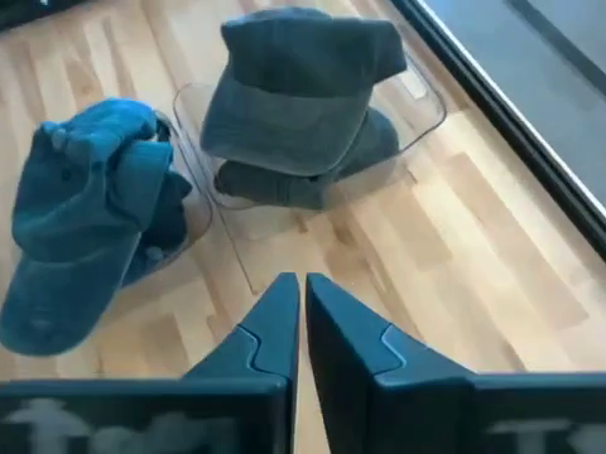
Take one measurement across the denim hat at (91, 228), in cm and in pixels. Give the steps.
True size ~ 14.9 cm
Opposite edges: (13, 218), (182, 241)
Size in the image = sqrt((182 - 13)**2 + (241 - 218)**2) = 171 px
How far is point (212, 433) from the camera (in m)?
0.034
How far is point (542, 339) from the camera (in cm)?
40.6
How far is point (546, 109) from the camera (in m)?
1.488
